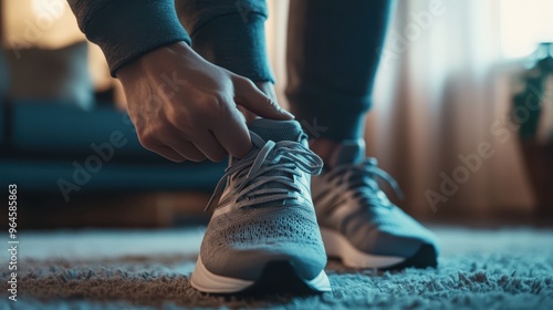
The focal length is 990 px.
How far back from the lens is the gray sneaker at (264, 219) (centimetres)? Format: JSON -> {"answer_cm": 78}
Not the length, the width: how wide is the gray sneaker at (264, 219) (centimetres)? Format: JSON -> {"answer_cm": 9}
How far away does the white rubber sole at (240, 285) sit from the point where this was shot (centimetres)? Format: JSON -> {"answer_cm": 74}
